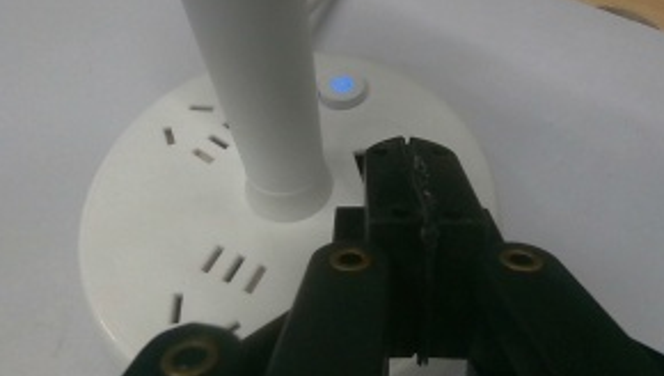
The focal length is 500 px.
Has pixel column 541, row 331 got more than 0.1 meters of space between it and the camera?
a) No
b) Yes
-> a) No
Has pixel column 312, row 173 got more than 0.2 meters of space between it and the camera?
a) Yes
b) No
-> b) No
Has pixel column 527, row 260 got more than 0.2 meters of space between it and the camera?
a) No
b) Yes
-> a) No
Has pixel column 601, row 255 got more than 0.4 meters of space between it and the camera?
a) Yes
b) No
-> b) No
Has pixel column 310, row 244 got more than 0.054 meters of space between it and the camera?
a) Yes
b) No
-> a) Yes
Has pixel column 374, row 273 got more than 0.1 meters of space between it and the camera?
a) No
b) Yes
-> a) No
